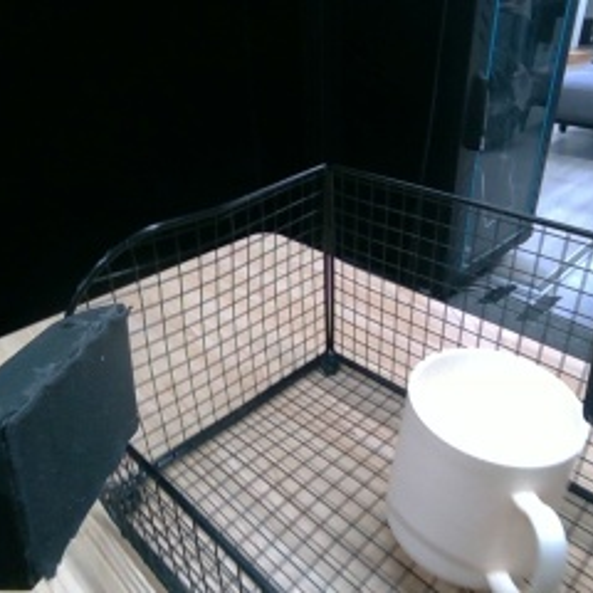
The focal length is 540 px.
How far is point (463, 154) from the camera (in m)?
1.38
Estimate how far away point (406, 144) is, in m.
1.30
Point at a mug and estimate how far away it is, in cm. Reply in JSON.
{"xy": [492, 438], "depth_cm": 23.0}
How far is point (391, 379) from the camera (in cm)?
42.0
